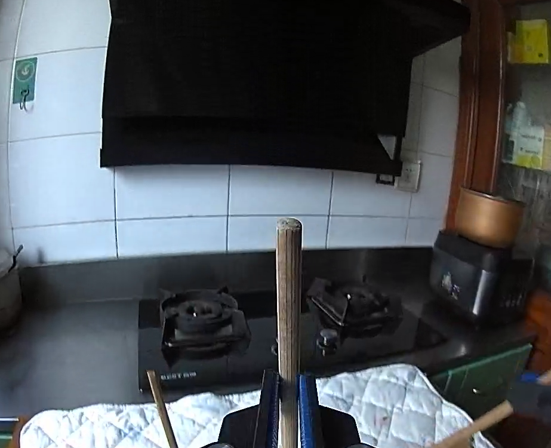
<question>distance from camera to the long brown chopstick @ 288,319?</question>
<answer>About 0.103 metres from the camera.</answer>
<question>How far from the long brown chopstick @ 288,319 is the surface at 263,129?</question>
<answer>0.924 metres or so.</answer>
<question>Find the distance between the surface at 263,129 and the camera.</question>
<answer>Looks like 0.981 metres.</answer>
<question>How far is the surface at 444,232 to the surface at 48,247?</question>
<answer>Best guess: 1.167 metres.</answer>
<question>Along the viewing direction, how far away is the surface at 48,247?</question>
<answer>0.909 metres, roughly.</answer>
